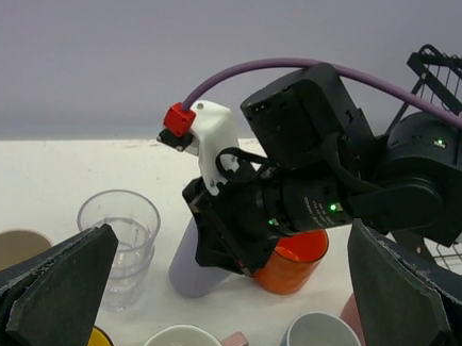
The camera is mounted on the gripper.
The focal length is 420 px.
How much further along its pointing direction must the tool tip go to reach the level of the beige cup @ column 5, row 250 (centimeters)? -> 15.4
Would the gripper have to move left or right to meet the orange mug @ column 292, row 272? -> right
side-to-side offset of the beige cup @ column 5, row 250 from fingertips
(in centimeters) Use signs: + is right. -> -23.8
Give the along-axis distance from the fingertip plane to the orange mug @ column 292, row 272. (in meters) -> 0.190
